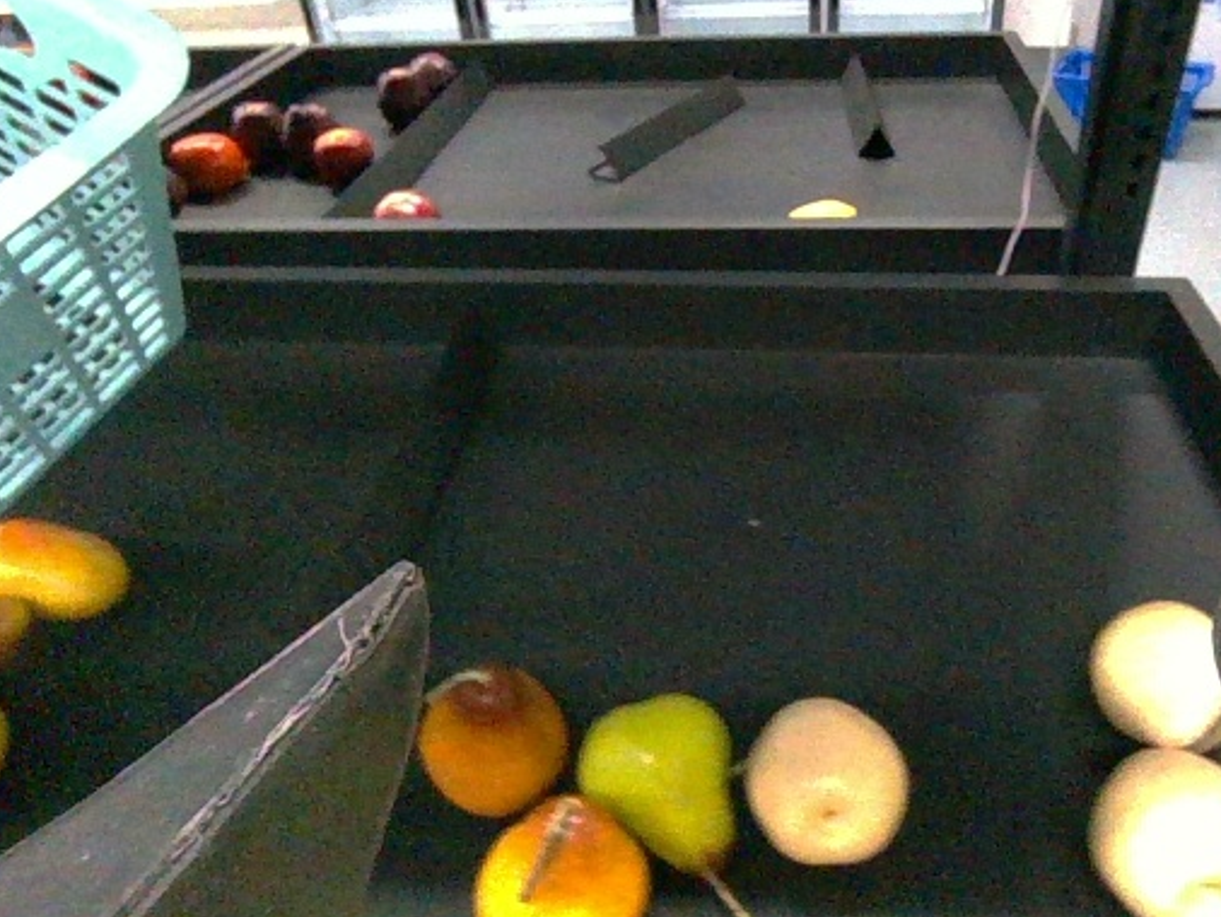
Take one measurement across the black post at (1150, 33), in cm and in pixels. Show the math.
Real size: about 6.9 cm
Endpoints: (1104, 22), (1190, 44)
Size in the image = sqrt((1190 - 1104)^2 + (44 - 22)^2) = 89 px
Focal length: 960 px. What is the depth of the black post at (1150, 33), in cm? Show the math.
Depth = focal length * real size / size in the image = 960 * 6.9 / 89 = 74.4 cm
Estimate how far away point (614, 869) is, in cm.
43.4
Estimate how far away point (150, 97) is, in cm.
38.3
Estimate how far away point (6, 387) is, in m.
0.38
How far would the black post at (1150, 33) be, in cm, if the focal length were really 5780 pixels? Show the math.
Depth = focal length * real size / size in the image = 5780 * 6.9 / 89 = 448.1 cm
